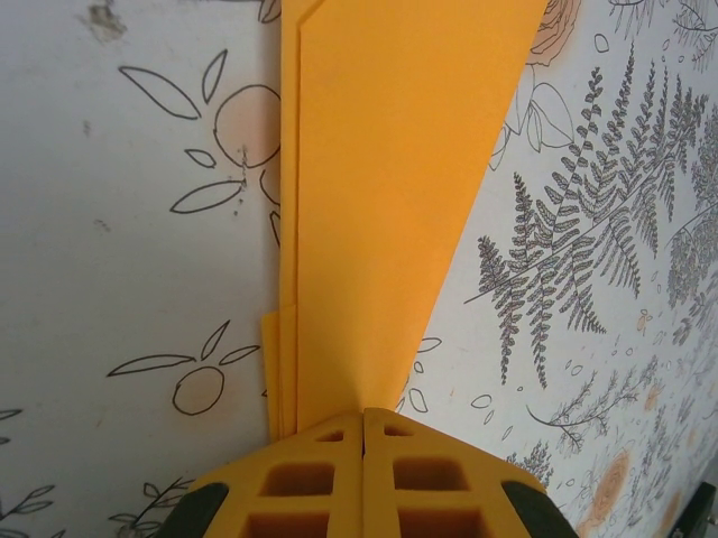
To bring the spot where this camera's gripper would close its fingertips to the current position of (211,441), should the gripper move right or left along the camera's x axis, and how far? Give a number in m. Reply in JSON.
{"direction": "left", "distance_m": 0.026}

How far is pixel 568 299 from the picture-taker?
145mm

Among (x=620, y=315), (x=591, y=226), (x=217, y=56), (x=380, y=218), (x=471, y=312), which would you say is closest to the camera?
(x=217, y=56)

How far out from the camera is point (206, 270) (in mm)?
67

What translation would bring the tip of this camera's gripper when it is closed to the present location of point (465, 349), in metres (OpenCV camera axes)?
(0.027, -0.014, 0.021)

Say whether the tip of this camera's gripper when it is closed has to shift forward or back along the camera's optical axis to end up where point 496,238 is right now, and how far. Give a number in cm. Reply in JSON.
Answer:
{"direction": "forward", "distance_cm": 1.9}

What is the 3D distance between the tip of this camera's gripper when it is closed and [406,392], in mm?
16

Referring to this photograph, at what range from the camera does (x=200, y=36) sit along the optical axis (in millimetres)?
59

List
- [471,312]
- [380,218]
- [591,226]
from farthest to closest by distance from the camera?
[591,226] → [471,312] → [380,218]

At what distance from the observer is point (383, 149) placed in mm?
80

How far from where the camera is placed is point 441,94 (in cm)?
8.6

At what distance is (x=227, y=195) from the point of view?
66mm

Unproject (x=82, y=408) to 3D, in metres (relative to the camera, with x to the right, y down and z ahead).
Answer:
(-0.037, 0.019, 0.060)

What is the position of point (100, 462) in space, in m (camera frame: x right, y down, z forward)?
(-0.037, 0.028, 0.063)

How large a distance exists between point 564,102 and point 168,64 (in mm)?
103

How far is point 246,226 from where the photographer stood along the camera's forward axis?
69 mm

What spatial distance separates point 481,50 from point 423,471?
82 millimetres

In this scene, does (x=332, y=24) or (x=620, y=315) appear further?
(x=620, y=315)

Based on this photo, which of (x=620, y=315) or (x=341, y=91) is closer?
(x=341, y=91)

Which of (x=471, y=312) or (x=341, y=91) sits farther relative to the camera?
(x=471, y=312)

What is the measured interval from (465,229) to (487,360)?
0.04 meters

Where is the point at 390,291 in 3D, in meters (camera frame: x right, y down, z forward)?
(0.007, 0.005, 0.089)

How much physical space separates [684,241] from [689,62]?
0.283ft

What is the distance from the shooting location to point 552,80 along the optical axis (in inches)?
4.41

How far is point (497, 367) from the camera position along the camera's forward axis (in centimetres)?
12.7

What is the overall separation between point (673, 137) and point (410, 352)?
0.15 m

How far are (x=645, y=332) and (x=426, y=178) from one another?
6.89 inches
